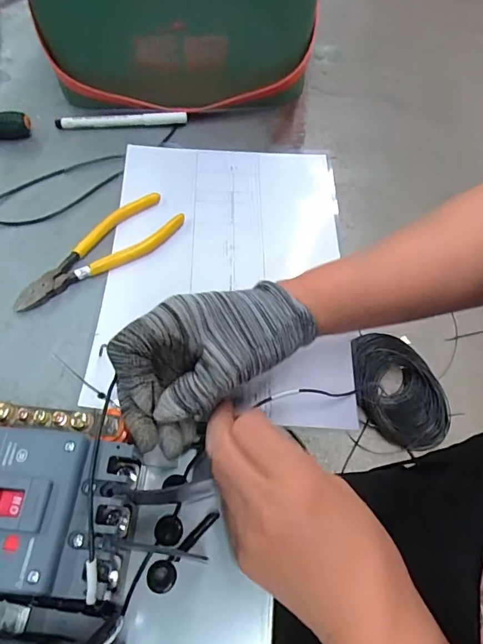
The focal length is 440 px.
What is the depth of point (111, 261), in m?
0.39
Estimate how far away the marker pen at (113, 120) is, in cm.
48.8
